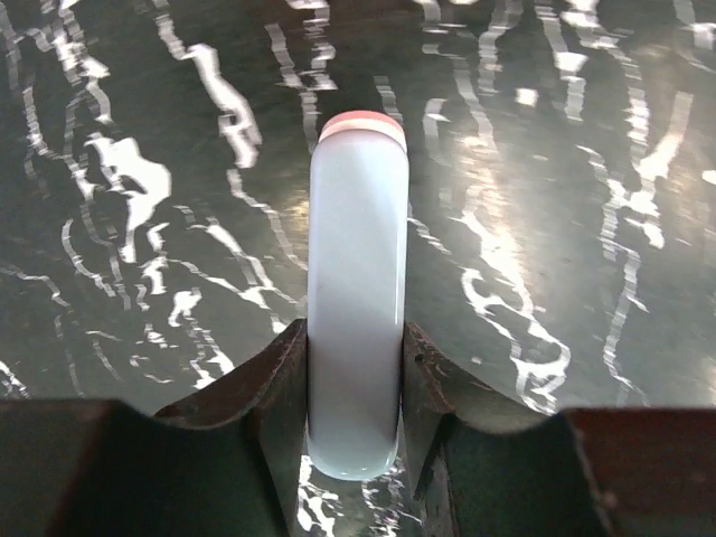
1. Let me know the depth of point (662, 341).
It's about 21.2 centimetres away.
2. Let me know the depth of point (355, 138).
It's about 12.3 centimetres away.
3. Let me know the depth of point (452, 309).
It's about 21.0 centimetres away.
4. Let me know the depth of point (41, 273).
It's about 21.1 centimetres away.
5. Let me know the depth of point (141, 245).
It's about 20.5 centimetres away.
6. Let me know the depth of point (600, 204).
It's about 19.3 centimetres away.
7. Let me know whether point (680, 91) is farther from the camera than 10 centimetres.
yes
